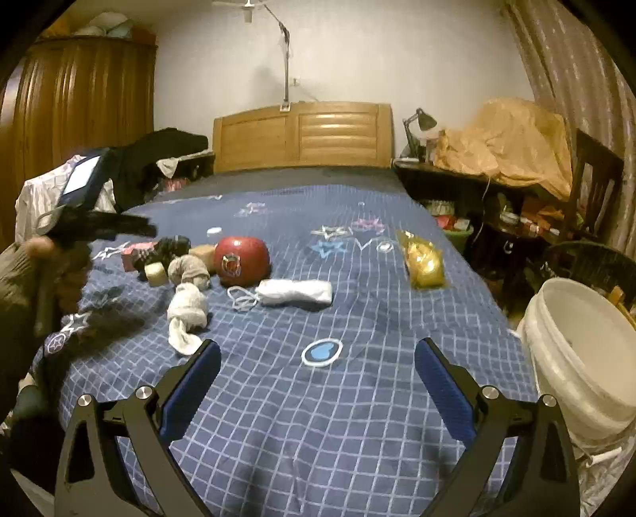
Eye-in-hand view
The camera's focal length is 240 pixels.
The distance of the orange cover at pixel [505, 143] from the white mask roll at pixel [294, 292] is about 63.9 inches.
